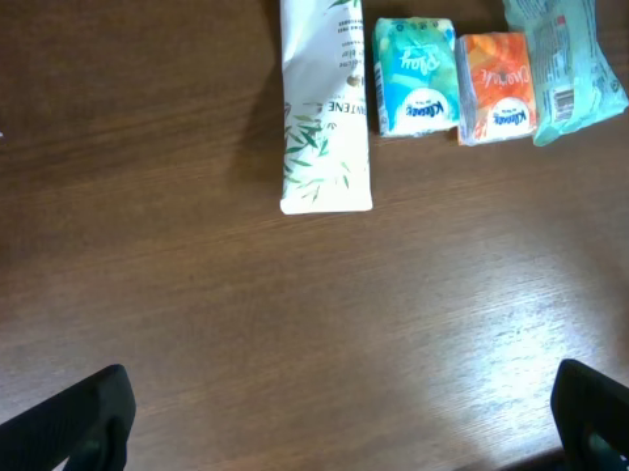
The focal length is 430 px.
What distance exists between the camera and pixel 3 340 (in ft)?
0.943

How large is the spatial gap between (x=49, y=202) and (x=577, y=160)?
39.3 cm

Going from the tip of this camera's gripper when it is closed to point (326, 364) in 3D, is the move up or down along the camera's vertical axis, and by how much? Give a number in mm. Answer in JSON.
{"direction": "down", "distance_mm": 64}

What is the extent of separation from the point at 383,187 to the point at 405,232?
3.8 cm

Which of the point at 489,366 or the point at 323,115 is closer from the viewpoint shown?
the point at 323,115

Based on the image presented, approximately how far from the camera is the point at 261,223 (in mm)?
305

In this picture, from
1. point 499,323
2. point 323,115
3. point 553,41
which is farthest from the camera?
point 499,323

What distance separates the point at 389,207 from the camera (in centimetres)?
31.7

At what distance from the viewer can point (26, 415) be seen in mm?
73

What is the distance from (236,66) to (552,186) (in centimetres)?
26.2

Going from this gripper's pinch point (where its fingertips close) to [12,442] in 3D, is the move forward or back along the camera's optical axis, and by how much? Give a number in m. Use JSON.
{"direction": "back", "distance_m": 0.029}

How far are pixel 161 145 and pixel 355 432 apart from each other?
10.06 inches

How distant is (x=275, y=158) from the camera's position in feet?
0.990

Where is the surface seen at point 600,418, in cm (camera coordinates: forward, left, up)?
(7.4, -5.3, -3.4)

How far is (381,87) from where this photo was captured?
0.280 m

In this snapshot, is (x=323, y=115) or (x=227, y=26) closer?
(x=323, y=115)

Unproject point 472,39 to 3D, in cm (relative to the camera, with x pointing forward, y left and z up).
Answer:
(28.6, -10.9, 13.6)

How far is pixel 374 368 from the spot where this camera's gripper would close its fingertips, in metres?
0.246

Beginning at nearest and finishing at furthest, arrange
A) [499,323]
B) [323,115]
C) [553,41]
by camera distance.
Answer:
[323,115] < [553,41] < [499,323]

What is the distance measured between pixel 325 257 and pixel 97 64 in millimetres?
195

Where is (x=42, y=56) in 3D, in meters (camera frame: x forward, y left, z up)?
(0.275, 0.168, 0.111)

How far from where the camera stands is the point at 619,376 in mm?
363

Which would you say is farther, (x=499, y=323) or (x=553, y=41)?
(x=499, y=323)

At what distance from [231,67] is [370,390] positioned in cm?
25.8

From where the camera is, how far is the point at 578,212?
1.118 ft

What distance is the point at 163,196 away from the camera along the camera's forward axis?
29.3 cm

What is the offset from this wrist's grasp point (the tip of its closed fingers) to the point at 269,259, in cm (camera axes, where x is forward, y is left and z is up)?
(21.3, 3.8, 1.7)
